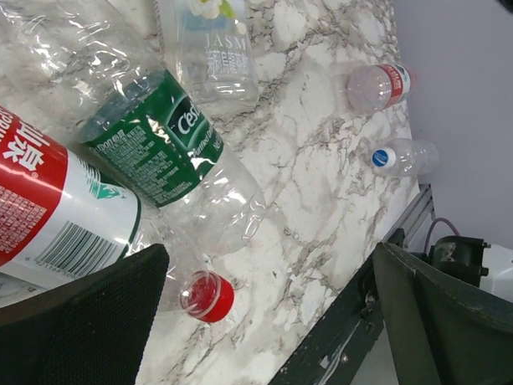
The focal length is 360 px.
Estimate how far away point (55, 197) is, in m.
0.146
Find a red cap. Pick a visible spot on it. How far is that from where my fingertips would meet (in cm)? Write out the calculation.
Where the fingertips would meet: pixel (269, 250), depth ≈ 14.9 cm
Red cap: pixel (216, 301), depth ≈ 23.7 cm
Ahead = object depth - fingertip depth = 23.7 - 14.9 = 8.8 cm
Right of the fingertips ≈ -3.9 cm
Down from the fingertips ≈ 4.5 cm
Straight-line distance = sqrt(ahead^2 + right^2 + down^2) = sqrt(8.8^2 + (-3.9)^2 + 4.5^2) = 10.6 cm
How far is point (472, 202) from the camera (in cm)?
78.2
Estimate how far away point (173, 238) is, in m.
0.251
